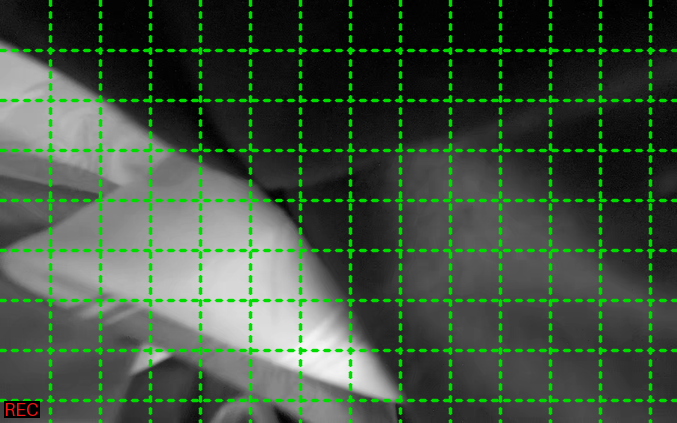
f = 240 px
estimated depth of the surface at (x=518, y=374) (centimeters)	5.5
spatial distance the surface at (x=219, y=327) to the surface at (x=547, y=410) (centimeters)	8.1
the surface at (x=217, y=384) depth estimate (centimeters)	6.8
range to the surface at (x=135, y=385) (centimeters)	6.1
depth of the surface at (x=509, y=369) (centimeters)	5.5
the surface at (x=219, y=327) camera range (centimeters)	6.0
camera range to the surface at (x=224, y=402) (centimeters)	6.5
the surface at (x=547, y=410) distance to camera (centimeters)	5.6
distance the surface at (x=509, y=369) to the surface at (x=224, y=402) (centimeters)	7.3
